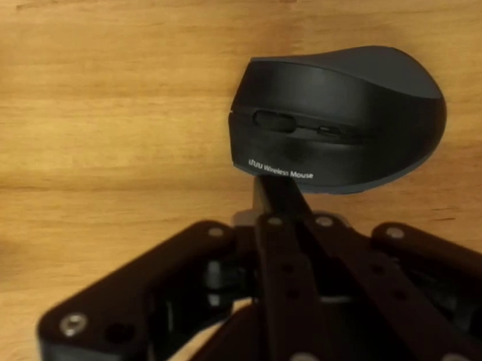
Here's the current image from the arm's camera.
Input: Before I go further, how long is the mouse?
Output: 97 mm
